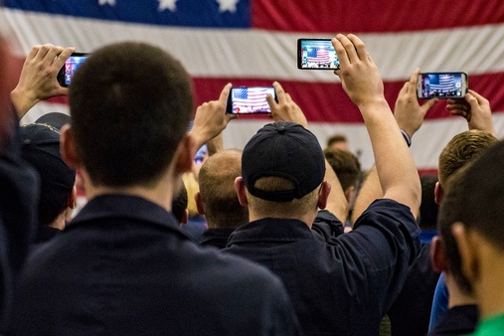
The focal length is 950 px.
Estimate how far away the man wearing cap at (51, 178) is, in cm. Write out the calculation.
Opposite edges: (42, 115), (55, 236)
Physical size ~ 32.1 cm
Size in pixels = sqrt((55 - 42)**2 + (236 - 115)**2) = 122 px
Distance = focal length * physical size / size in pixels = 950 * 32.1 / 122 = 250.0 cm
